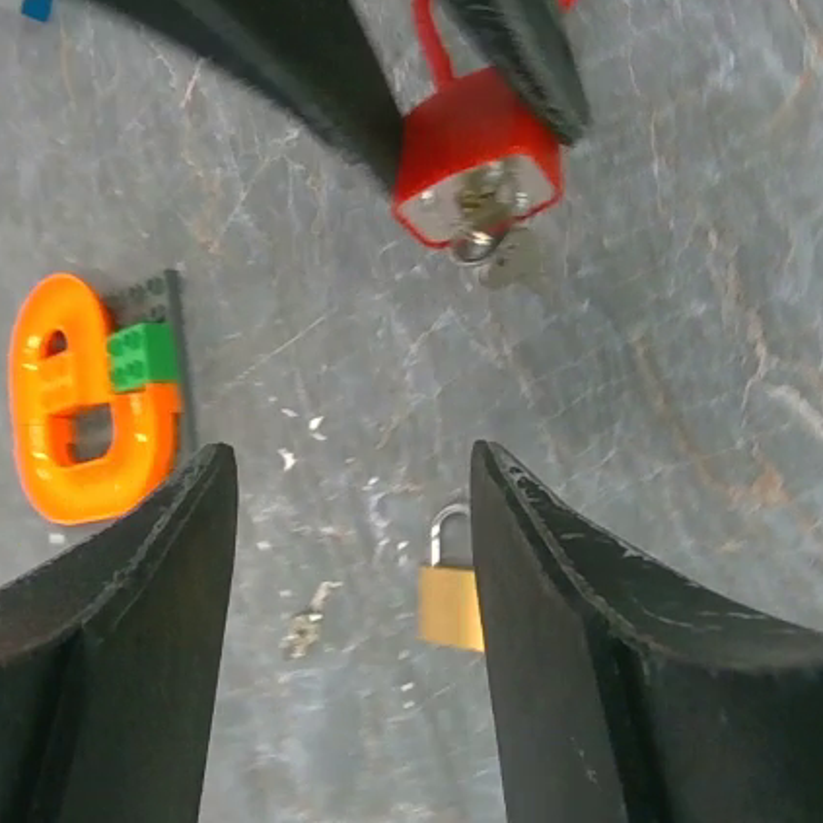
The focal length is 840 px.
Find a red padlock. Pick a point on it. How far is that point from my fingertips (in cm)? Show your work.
Where the fingertips would meet: at (350, 464), depth ≈ 14.9 cm
Red padlock: at (477, 133), depth ≈ 16.8 cm
Forward = object depth - fingertip depth = 16.8 - 14.9 = 1.9 cm
Right of the fingertips ≈ 2.5 cm
Down from the fingertips ≈ -6.4 cm
Total distance = √(forward² + right² + down²) = √(1.9² + 2.5² + (-6.4)²) = 7.1 cm
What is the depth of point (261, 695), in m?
0.415
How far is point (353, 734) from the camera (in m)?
0.379
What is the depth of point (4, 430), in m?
0.567
